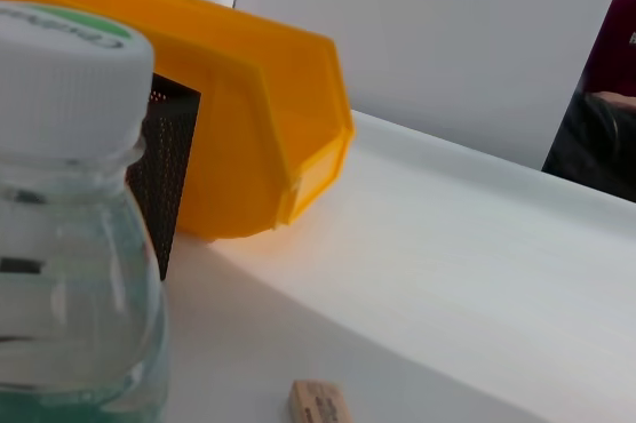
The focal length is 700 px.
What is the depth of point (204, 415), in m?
0.300
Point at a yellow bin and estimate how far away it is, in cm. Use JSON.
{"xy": [273, 133], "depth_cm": 38.5}
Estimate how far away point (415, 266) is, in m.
0.475
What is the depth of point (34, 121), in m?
0.107
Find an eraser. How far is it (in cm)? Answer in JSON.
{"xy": [322, 417], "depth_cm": 29.5}
